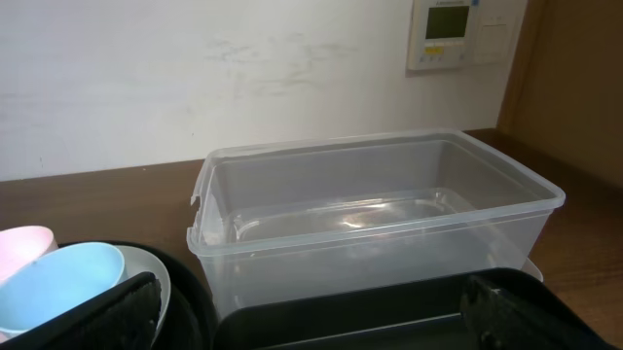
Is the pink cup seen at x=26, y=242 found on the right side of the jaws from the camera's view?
No.

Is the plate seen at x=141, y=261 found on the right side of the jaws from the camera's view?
No.

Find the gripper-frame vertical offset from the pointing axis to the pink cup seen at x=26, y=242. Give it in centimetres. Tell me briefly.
Go 9.1 centimetres down.

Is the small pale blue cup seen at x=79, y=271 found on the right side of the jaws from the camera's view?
No.

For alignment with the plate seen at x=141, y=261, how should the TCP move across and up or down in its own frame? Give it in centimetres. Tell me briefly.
You'd move 17.6 centimetres left and 14.8 centimetres down.

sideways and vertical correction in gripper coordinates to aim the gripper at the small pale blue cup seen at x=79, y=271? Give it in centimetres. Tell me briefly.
The gripper should go 17.9 centimetres left and 9.9 centimetres down.

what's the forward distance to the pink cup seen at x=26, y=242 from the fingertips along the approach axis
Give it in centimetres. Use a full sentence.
The fingertips would draw even with the pink cup seen at x=26, y=242 after a forward move of 14.2 centimetres.

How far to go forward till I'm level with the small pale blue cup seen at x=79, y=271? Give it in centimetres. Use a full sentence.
In the pointing direction, the distance still to close between the jaws and the small pale blue cup seen at x=79, y=271 is 11.7 centimetres.

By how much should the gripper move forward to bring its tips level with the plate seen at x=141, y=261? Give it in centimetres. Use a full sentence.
The gripper's remaining advance to be level with the plate seen at x=141, y=261 is 18.8 centimetres.

